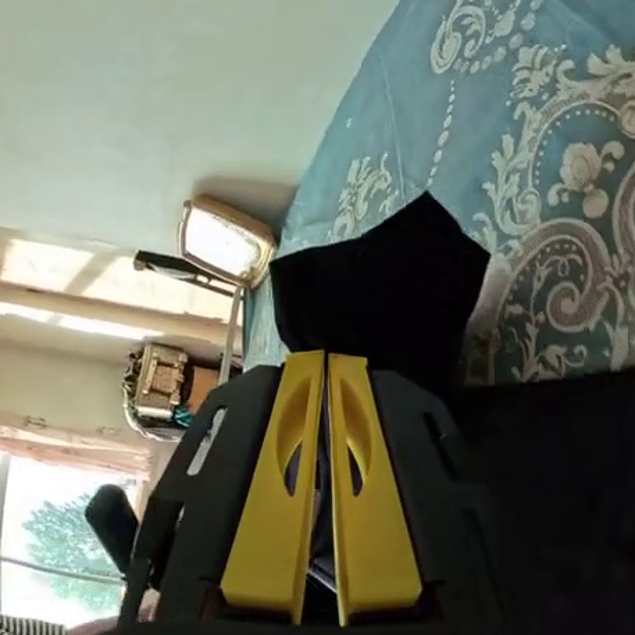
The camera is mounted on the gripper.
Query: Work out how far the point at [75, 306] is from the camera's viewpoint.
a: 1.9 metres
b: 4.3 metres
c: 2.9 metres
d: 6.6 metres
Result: c
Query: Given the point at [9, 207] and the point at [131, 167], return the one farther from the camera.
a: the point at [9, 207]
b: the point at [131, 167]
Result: a
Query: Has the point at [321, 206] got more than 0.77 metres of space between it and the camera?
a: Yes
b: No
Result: a
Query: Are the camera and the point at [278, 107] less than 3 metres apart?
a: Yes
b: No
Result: a
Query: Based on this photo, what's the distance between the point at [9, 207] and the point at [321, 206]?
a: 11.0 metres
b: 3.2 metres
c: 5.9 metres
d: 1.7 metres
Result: d
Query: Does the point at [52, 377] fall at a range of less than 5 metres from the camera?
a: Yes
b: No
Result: a
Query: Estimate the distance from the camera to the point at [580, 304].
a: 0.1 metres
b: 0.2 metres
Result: b
